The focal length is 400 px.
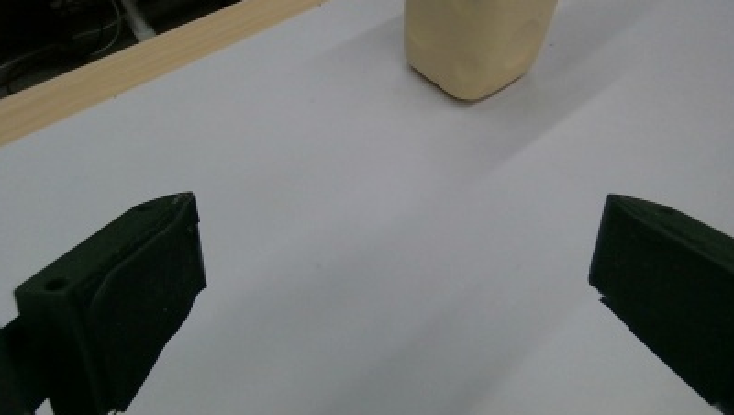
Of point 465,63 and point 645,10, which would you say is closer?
point 465,63

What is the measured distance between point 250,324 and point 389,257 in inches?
3.28

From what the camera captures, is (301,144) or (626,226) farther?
(301,144)

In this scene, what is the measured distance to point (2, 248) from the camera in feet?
0.794

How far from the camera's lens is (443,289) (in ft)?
0.710

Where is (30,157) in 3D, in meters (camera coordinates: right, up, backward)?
(-0.241, 0.036, -0.284)

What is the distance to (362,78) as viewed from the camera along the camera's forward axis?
317mm

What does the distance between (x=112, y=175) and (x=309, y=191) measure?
0.452ft

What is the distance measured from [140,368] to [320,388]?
0.447 feet

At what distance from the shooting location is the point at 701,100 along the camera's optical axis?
11.32 inches

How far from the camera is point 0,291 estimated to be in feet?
0.741

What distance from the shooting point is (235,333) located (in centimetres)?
20.7

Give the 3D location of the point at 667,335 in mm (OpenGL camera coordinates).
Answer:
(56, -24, -73)

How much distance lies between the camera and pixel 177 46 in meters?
0.390

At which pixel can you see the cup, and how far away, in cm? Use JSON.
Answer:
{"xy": [479, 35], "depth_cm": 24.5}

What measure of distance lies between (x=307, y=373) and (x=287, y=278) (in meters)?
0.053

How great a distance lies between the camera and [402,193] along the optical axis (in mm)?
252
